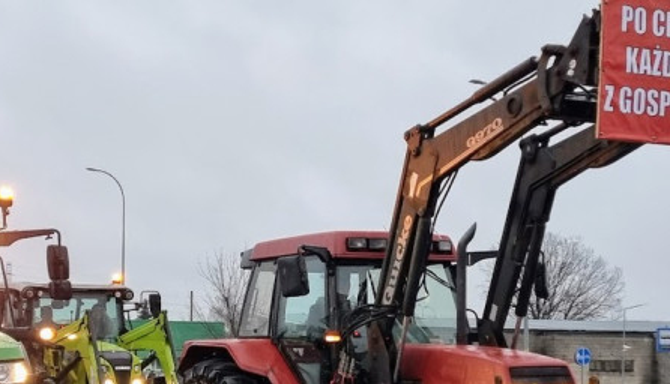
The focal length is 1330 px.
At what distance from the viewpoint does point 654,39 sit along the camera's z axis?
8650mm

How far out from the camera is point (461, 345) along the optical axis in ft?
31.2

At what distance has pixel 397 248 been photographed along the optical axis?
31.5 feet

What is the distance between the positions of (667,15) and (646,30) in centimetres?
23

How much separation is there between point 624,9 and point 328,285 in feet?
10.1

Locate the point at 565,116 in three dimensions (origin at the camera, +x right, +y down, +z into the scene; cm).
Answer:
(151, -49, 871)

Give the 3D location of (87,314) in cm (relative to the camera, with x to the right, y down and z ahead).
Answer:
(-259, 129, 1391)

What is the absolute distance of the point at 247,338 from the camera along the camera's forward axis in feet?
36.0

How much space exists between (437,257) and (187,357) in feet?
9.00

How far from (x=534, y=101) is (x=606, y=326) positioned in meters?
47.4

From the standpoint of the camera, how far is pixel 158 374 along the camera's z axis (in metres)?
17.1

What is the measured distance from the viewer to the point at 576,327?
177ft

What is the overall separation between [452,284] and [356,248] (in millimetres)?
780

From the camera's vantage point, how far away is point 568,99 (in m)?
8.68

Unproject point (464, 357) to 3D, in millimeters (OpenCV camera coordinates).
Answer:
(878, 1122, 8937)

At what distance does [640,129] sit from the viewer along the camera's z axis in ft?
28.0

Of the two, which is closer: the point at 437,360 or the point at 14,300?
the point at 437,360

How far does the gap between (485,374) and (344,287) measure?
1674 mm

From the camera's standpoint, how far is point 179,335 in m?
28.4

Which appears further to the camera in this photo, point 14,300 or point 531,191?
point 14,300
